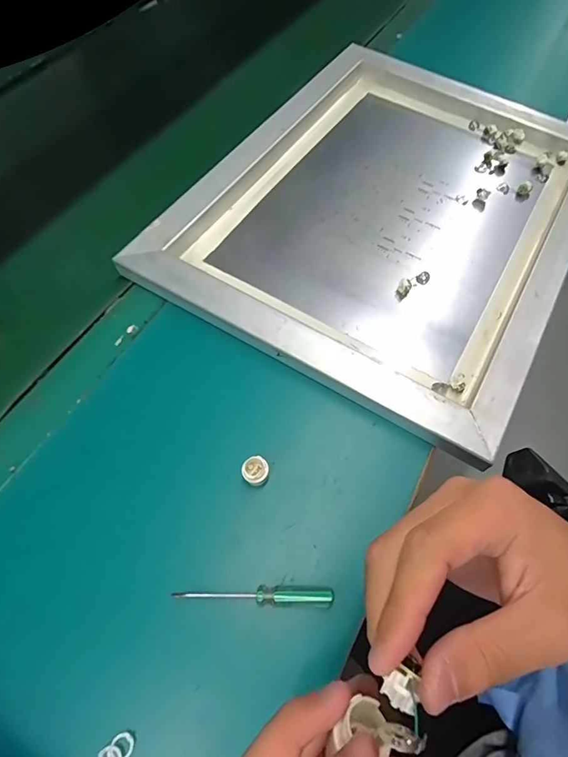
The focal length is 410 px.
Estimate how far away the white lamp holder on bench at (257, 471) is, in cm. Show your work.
Edge pixels: (255, 455), (255, 487)
Actual size across the view ≈ 2.7 cm
Apparent size = 487 - 455 = 32 px
Distance from the camera = focal length · actual size / apparent size = 410 · 2.7 / 32 = 34.6 cm
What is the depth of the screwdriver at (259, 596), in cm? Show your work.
Edge pixels: (172, 594), (334, 597)
Actual size across the view ≈ 12.1 cm
Apparent size = √((334 - 172)² + (597 - 594)²) = 162 px
Distance from the camera = focal length · actual size / apparent size = 410 · 12.1 / 162 = 30.6 cm
